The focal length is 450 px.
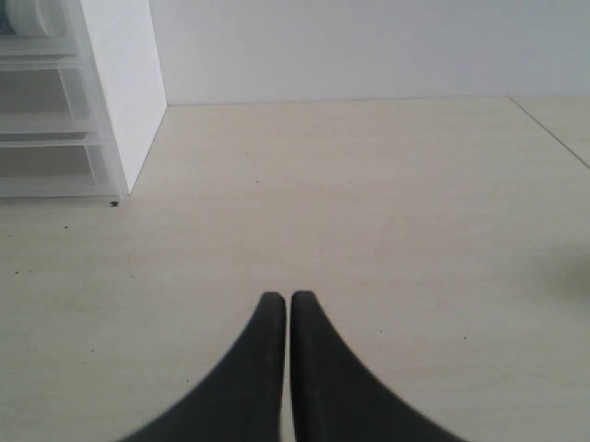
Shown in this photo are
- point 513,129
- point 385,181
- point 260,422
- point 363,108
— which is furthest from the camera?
point 363,108

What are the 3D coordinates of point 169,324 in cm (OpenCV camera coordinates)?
(-9.2, 9.1, 33.9)

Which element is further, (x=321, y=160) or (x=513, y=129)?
(x=513, y=129)

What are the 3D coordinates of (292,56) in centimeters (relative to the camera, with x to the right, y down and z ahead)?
(-0.2, -20.3, 63.5)

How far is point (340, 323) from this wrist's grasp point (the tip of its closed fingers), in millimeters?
225

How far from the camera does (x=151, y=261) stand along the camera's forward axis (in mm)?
397

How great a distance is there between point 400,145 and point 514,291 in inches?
9.87

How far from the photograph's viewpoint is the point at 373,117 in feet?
2.089

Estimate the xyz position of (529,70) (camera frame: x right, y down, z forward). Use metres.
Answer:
(0.339, -0.190, 0.660)

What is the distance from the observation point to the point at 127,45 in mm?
490

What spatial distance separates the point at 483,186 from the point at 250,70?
0.351 m

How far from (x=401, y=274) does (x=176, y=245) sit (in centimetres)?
20.0

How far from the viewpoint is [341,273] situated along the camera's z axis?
0.379m

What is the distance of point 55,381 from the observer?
30.2cm

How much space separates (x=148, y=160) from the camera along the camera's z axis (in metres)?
0.542

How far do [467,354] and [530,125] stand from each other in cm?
40.8

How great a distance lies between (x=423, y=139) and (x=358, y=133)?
0.083m

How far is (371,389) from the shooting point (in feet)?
0.243

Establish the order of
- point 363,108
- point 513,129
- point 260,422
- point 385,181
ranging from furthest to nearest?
point 363,108 → point 513,129 → point 385,181 → point 260,422

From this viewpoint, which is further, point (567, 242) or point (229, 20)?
point (229, 20)

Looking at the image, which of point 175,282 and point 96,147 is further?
point 96,147

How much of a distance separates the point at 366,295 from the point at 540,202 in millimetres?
228

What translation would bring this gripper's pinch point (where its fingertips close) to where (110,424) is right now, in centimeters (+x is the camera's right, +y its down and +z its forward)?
(-11.0, 10.3, 15.6)

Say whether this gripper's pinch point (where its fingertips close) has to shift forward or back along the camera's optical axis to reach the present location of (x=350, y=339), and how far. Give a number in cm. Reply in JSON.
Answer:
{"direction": "forward", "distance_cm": 20.3}

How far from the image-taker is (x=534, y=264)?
38.5 centimetres

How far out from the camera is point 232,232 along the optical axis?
0.427m

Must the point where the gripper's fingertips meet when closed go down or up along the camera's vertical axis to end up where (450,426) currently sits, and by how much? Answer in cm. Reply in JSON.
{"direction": "down", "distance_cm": 10.1}
